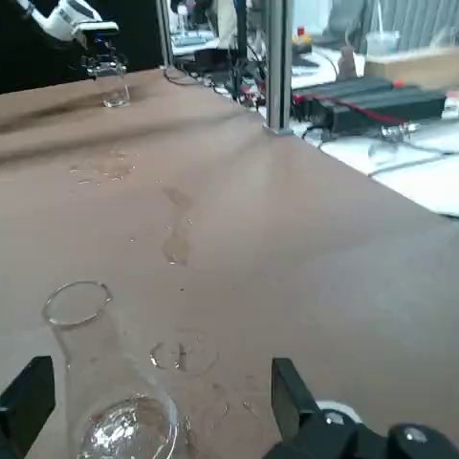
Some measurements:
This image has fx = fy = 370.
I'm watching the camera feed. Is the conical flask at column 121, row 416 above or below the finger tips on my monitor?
below
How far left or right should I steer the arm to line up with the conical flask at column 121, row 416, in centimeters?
left: 4.3 centimeters
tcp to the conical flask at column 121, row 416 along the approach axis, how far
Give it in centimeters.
12.5 centimeters
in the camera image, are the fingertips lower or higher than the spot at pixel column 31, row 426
higher
